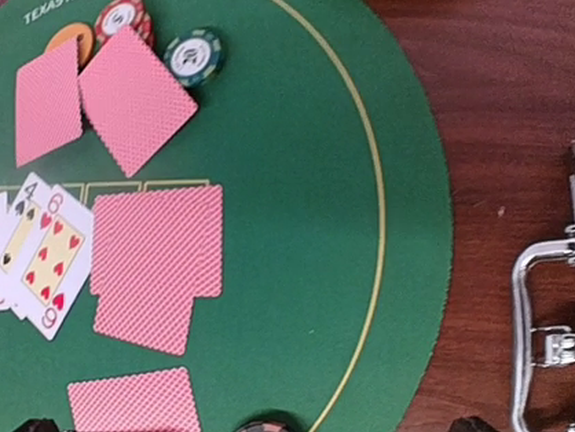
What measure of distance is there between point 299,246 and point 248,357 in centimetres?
6.5

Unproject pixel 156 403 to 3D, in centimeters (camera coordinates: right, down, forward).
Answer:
(-7.4, 10.9, 24.8)

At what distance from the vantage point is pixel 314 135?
0.847ft

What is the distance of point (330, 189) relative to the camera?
9.87 inches

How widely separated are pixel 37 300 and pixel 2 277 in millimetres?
41

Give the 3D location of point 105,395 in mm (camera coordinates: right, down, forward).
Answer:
(-110, 111, 256)

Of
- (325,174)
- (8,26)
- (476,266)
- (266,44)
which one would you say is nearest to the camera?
(476,266)

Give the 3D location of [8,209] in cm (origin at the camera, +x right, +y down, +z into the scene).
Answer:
(-20.3, -0.4, 30.0)

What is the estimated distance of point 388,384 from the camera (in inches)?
8.83

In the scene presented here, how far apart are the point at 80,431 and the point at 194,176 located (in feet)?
0.587

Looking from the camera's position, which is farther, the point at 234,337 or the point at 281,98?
the point at 281,98

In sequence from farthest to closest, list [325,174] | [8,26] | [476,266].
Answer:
[8,26]
[325,174]
[476,266]

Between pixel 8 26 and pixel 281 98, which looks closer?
pixel 281 98

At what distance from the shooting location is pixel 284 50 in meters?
0.273

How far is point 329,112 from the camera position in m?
0.259

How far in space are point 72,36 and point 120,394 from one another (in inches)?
10.31

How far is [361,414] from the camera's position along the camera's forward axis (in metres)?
0.224

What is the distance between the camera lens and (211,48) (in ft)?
0.897

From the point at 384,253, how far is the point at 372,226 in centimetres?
1.6

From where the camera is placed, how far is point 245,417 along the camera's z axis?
23.7 centimetres

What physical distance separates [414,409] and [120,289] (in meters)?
0.181

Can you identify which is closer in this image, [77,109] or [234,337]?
[234,337]

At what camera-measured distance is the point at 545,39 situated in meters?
0.239
